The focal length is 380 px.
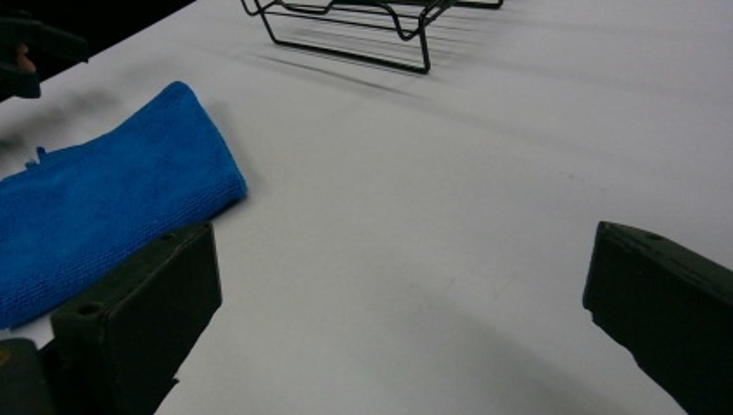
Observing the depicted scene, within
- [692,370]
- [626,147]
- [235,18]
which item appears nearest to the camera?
[692,370]

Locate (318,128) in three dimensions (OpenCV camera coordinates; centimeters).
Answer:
(-3.3, -5.5, 26.4)

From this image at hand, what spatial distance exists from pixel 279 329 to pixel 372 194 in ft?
0.28

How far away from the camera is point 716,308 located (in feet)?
0.20

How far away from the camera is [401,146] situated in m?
0.23

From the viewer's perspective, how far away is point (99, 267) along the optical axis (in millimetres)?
208

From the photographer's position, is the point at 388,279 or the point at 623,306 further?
the point at 388,279

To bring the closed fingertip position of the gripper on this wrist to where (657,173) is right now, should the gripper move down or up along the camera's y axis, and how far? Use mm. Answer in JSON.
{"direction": "up", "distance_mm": 22}

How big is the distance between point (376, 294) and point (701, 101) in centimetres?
19.5

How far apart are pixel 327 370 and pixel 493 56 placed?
0.783ft

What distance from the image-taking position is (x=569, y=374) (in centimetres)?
12.6

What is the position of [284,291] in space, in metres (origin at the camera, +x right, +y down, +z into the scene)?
(-0.039, 0.040, 0.178)

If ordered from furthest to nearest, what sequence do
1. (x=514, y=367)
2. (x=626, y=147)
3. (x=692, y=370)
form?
(x=626, y=147) > (x=514, y=367) > (x=692, y=370)

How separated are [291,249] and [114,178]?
0.531 ft

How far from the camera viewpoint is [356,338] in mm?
154

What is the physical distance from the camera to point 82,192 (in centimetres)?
26.1

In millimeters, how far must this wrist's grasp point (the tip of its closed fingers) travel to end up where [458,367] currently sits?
62

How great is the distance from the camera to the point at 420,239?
0.587 feet

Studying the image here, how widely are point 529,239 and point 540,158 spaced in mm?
53

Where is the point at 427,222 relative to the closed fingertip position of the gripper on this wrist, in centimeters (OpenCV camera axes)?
(2.2, 0.1, 7.2)

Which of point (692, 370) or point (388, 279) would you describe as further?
point (388, 279)

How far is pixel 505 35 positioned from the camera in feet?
0.94

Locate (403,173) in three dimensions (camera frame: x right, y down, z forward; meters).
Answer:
(0.021, -0.019, 0.212)

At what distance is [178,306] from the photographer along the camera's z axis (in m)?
0.07

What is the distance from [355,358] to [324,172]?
4.64 inches

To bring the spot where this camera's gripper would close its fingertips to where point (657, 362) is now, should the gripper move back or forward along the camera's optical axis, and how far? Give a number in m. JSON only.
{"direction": "back", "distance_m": 0.040}

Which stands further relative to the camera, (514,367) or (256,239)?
(256,239)
